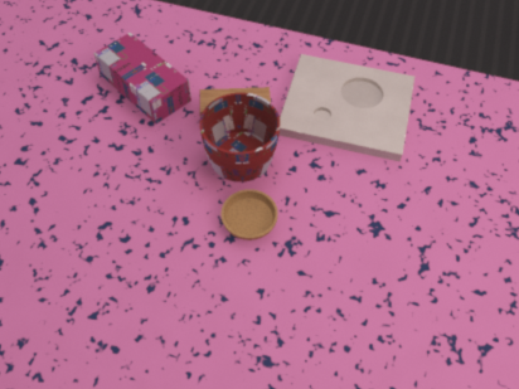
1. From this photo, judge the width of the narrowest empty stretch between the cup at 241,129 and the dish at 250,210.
1.4 cm
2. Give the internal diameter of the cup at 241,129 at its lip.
7.3 cm
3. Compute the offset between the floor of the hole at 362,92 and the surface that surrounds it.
0.6 cm
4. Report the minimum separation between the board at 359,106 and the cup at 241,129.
1.4 cm
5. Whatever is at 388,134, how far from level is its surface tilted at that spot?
0°
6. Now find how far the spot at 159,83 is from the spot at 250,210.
17.4 cm
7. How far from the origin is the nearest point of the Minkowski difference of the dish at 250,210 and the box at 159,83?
13.0 cm
